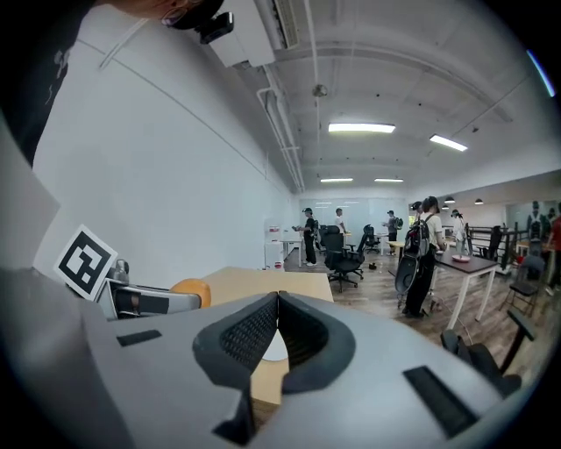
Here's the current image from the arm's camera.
Judging from the image, how far is the point at <308, 282> from the point at <354, 240>?
(a) 4.4 m
(b) 9.4 m
(a)
Judging from the image, how far is the point at <232, 161> from the point at <392, 174>?
(a) 9.3 m
(b) 5.5 m
(c) 15.6 m
(b)
Judging from the image, how far is the point at <287, 260> from the point at <379, 168>?
(a) 7.3 m
(b) 11.4 m
(c) 4.7 m
(c)
What's the distance from my viewpoint to the point at <392, 174>?
(a) 17.0 m
(b) 35.5 m
(c) 3.9 m
(d) 8.1 m
(c)
distance from camera to the point at <354, 240>?
(a) 1.5 m
(b) 2.6 m
(c) 4.5 m
(c)
